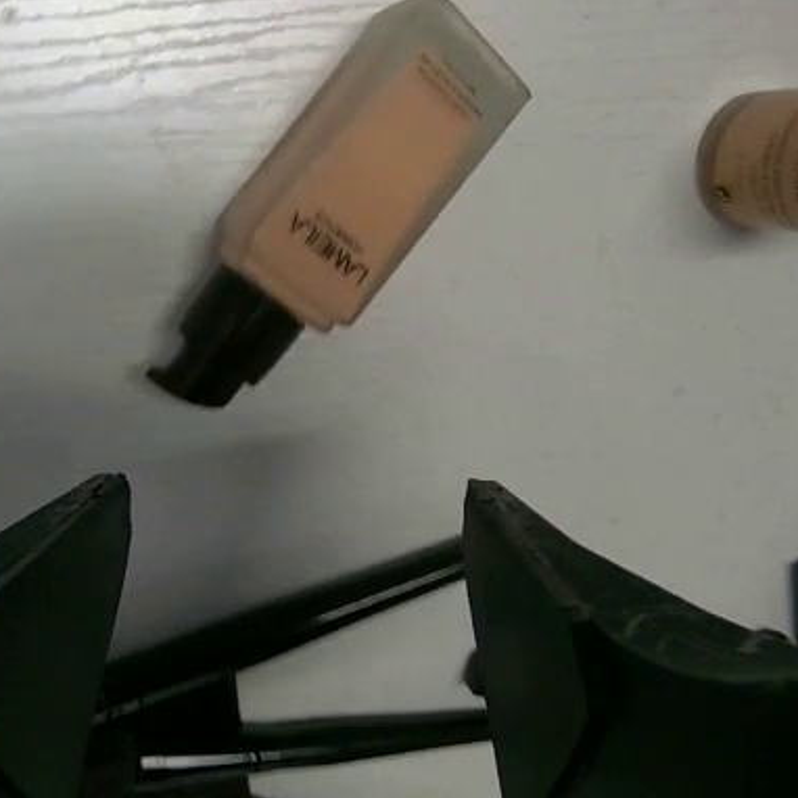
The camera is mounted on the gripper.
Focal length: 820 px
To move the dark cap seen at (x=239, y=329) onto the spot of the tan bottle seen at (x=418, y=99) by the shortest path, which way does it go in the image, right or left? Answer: Right
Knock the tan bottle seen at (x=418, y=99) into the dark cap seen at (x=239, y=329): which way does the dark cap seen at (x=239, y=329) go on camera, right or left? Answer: Left
